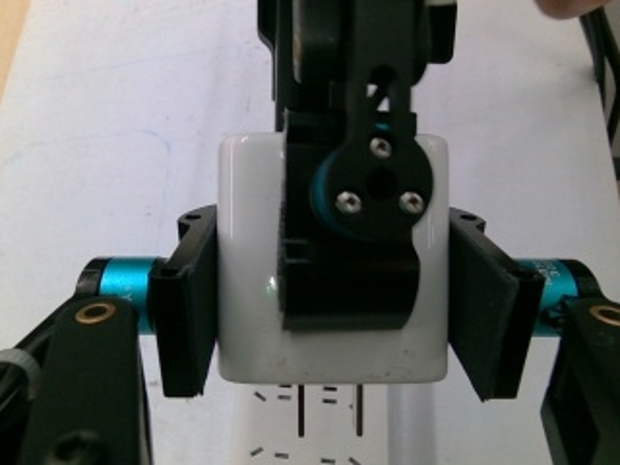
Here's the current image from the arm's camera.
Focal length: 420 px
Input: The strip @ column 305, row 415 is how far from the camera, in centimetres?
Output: From the viewpoint of this photo, the strip @ column 305, row 415 is 22.3 cm away.
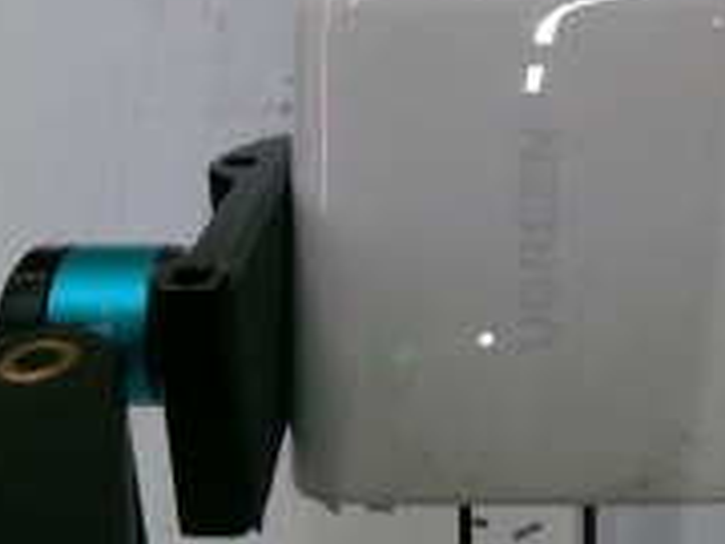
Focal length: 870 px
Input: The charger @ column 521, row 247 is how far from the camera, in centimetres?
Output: From the viewpoint of this photo, the charger @ column 521, row 247 is 9.0 cm away.
